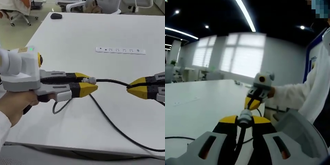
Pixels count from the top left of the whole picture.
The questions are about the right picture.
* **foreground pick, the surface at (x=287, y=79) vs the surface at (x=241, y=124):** The surface at (x=241, y=124).
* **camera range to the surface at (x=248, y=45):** 2.40 meters.
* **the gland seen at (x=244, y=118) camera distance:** 0.09 meters.
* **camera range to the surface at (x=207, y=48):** 2.88 meters.
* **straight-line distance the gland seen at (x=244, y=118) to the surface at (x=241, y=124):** 0.01 meters.
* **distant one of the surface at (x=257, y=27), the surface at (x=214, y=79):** The surface at (x=257, y=27).
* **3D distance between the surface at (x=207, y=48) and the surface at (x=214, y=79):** 2.35 meters.
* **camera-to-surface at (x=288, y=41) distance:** 2.00 meters.
